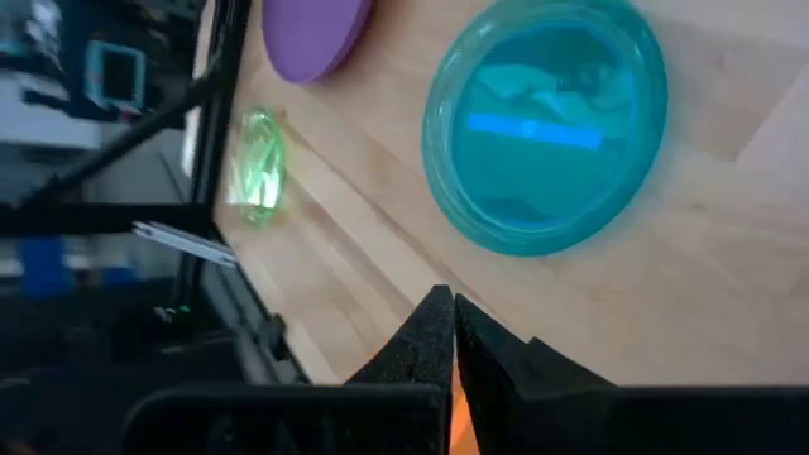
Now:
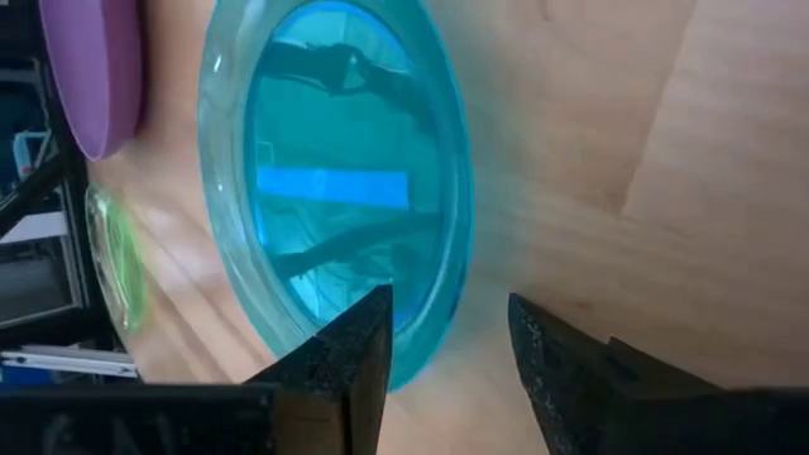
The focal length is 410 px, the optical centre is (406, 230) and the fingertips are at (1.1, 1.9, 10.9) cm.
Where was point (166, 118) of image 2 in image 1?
[375, 66]
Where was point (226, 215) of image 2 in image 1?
[438, 134]
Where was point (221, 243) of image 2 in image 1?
[429, 153]
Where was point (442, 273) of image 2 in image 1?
[610, 191]
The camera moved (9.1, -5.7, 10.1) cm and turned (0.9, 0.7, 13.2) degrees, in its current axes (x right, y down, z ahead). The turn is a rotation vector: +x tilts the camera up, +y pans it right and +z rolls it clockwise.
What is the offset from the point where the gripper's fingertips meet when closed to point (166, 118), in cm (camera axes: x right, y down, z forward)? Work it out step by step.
In image 1: (375, 66)
Lens distortion: small
With the camera's turn undone = (375, 66) rotated by (-0.9, -0.7, -13.2) degrees = (334, 85)
Disparity in x = 334 - 166 = 168 px
Pixels from centre = 334 - 406 = -72 px
Depth = (focal length × move right - pixels from centre × move ahead) / disparity = (410 × 9.1 - (-72) × 10.1) / 168 = (3731 - (-727.2)) / 168 = 4458.2 / 168 = 26.5 cm
Right of the camera ≈ -15.7 cm
Down from the camera ≈ -7.4 cm
From the fingertips = (right, down, depth) - fingertips = (-15.7, -7.4, 26.5) - (1.1, 1.9, 10.9) = (-16.8, -9.3, 15.6) cm
Between the fingers? no
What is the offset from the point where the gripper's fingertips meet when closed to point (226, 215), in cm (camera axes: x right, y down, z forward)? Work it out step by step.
In image 1: (438, 134)
Lens distortion: small
With the camera's turn undone = (438, 134) rotated by (-0.9, -0.7, -13.2) degrees = (411, 137)
Disparity in x = 411 - 226 = 185 px
Pixels from centre = 411 - 406 = 5 px
Depth = (focal length × move right - pixels from centre × move ahead) / disparity = (410 × 9.1 - 5 × 10.1) / 185 = (3731 - 50.5) / 185 = 3680.5 / 185 = 19.9 cm
Right of the camera = (x - centre x) × depth / focal length = (226 - 406) × 19.9 / 410 = -8.7 cm
Down from the camera = (y - centre y) × depth / focal length = (215 - 230) × 19.9 / 410 = -0.7 cm
From the fingertips = (right, down, depth) - fingertips = (-8.7, -0.7, 19.9) - (1.1, 1.9, 10.9) = (-9.8, -2.6, 9.0) cm
Between the fingers? no
